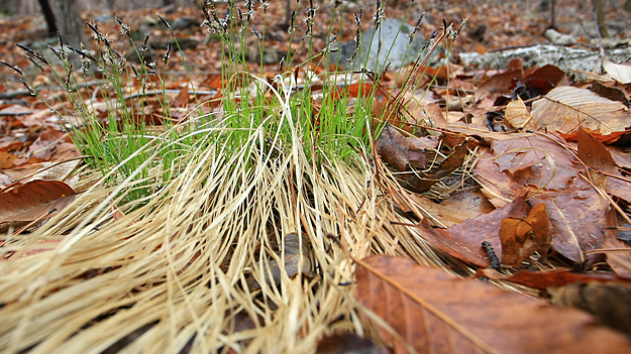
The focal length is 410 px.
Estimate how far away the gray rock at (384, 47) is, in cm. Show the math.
Opposite edges: (341, 67), (419, 31)
True size ≈ 27.5 cm
Size in pixels = √((419 − 341)² + (67 − 31)²) = 86 px
Distance from the camera = focal length × true size ÷ size in pixels = 410 × 27.5 ÷ 86 = 131.1 cm
